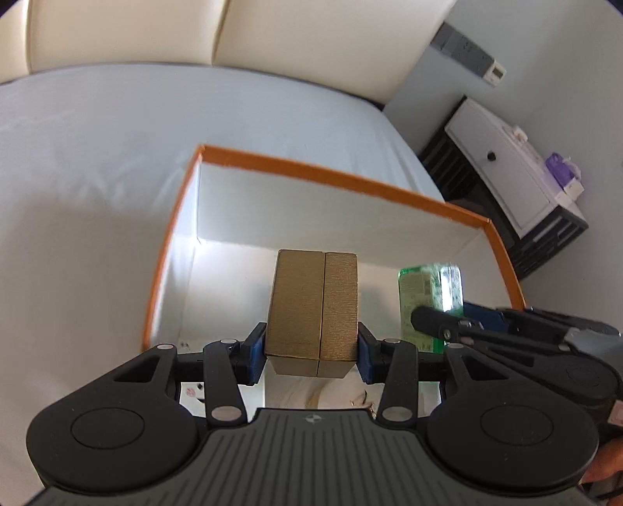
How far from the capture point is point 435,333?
0.167m

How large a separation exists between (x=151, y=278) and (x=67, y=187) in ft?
0.584

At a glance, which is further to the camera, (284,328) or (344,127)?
(344,127)

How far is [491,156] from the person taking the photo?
673 millimetres

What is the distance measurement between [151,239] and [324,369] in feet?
0.740

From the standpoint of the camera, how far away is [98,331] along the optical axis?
0.197m

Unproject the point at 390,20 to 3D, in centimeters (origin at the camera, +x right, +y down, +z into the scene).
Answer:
(17.4, -53.4, 46.5)

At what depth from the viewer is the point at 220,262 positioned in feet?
0.910

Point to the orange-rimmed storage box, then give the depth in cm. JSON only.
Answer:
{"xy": [335, 177], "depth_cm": 23.0}

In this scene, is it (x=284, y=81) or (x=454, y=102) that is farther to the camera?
(x=454, y=102)

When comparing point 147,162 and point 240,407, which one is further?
point 147,162

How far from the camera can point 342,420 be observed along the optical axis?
5.9cm

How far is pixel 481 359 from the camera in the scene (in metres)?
0.081

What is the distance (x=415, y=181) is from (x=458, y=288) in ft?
1.153

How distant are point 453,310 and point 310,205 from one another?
5.82 inches

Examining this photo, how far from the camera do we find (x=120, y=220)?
0.259 metres

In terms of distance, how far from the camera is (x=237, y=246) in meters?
0.295

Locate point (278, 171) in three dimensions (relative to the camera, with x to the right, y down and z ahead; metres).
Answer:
(-0.026, -0.070, 0.220)

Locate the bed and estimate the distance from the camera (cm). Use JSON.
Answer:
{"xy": [90, 129], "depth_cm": 30.6}

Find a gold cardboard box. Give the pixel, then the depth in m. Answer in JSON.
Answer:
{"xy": [314, 317], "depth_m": 0.133}
